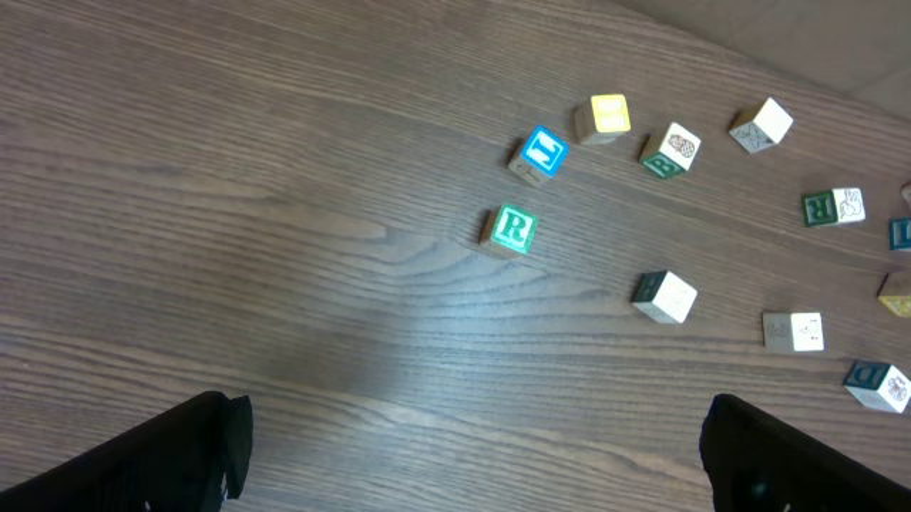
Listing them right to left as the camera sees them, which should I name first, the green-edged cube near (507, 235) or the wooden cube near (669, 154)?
The wooden cube.

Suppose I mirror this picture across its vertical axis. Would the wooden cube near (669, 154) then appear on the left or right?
Left.

